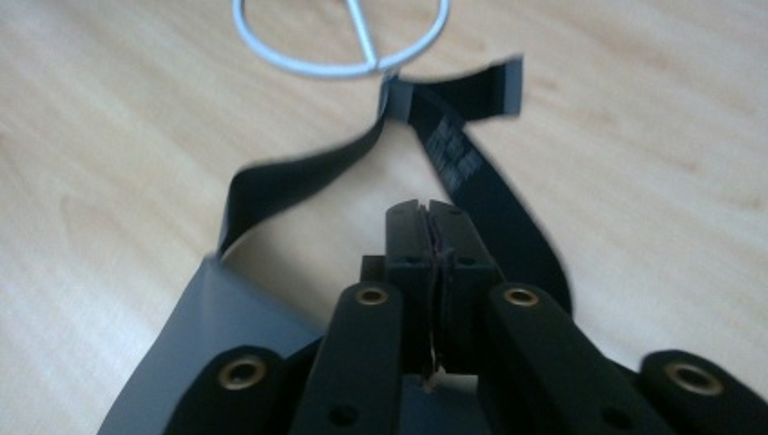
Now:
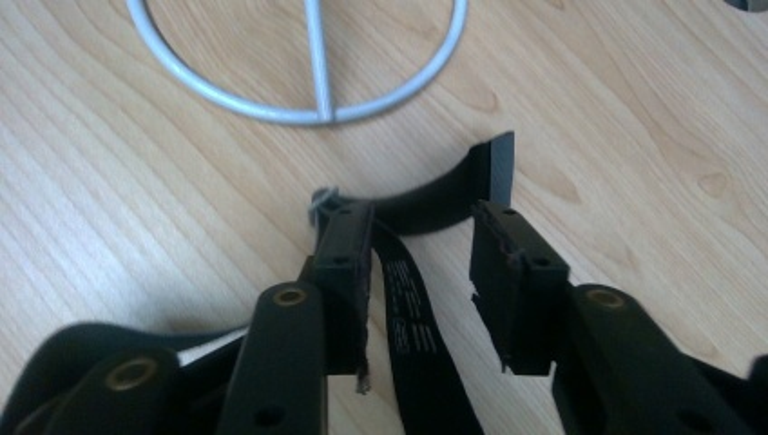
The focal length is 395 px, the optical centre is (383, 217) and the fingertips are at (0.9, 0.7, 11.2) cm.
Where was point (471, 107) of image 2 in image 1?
[468, 48]
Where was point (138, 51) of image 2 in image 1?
[249, 55]
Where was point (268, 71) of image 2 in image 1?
[331, 53]
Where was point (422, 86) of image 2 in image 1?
[432, 40]
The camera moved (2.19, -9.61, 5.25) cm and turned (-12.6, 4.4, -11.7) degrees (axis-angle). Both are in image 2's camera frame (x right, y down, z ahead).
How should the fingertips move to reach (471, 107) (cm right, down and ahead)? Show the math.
In image 1: (468, 48)
Lens distortion: small
With the camera's turn undone = (468, 48) rotated by (12.6, -4.4, 11.7) degrees = (491, -41)
Disparity in y = -41 - 107 = -148 px
Pixels from centre = -41 - 217 = -258 px
Depth = (focal length · move down - pixels from centre · move ahead) / disparity = (395 · (-9.61) - (-258) · 5.25) / (-148) = (-3795.95 - (-1354.5)) / (-148) = -2441.45 / (-148) = 16.5 cm
Right of the camera = (x - centre x) · depth / focal length = (471 - 383) · 16.5 / 395 = 3.7 cm
Down from the camera = (y - centre y) · depth / focal length = (107 - 217) · 16.5 / 395 = -4.6 cm
From the fingertips = (right, down, depth) - fingertips = (3.7, -4.6, 16.5) - (0.9, 0.7, 11.2) = (2.8, -5.3, 5.3) cm
Between the fingers? no
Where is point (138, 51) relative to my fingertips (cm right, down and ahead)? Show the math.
In image 1: (249, 55)
Lens distortion: small
With the camera's turn undone = (249, 55) rotated by (12.6, -4.4, 11.7) degrees = (245, -98)
Disparity in y = -98 - 51 = -149 px
Pixels from centre = -98 - 217 = -315 px
Depth = (focal length · move down - pixels from centre · move ahead) / disparity = (395 · (-9.61) - (-315) · 5.25) / (-149) = (-3795.95 - (-1653.75)) / (-149) = -2142.2 / (-149) = 14.4 cm
Right of the camera = (x - centre x) · depth / focal length = (138 - 383) · 14.4 / 395 = -8.9 cm
Down from the camera = (y - centre y) · depth / focal length = (51 - 217) · 14.4 / 395 = -6.1 cm
From the fingertips = (right, down, depth) - fingertips = (-8.9, -6.1, 14.4) - (0.9, 0.7, 11.2) = (-9.8, -6.8, 3.2) cm
Between the fingers? no
